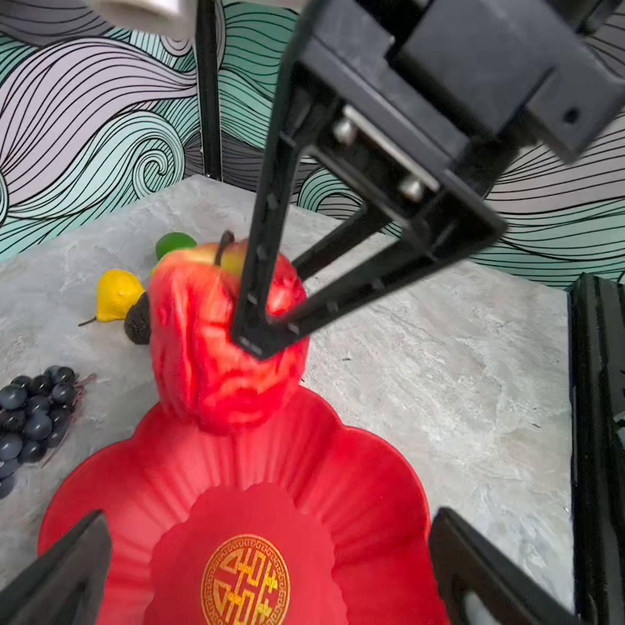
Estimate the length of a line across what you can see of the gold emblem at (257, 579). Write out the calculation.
True span: about 5.9 cm
Opposite edges: (202, 579), (289, 579)
Span in the image = 289 - 202 = 87 px
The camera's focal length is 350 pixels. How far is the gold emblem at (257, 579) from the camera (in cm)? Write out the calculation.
Distance = focal length * true span / span in the image = 350 * 5.9 / 87 = 23.7 cm
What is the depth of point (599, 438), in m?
0.332
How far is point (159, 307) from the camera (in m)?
0.126
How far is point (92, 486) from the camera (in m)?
0.239
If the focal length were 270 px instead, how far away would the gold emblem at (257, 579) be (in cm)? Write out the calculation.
Distance = focal length * true span / span in the image = 270 * 5.9 / 87 = 18.3 cm
